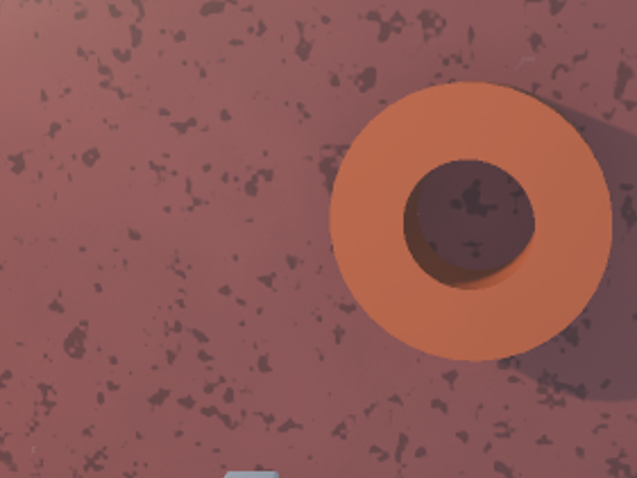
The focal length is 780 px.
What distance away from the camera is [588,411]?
20.4cm

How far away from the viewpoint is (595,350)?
7.86 inches

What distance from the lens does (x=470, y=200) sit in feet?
0.660

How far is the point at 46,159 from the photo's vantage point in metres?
0.235

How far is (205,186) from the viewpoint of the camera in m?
0.223

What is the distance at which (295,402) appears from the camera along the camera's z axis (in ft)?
0.751

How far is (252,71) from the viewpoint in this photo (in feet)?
0.694
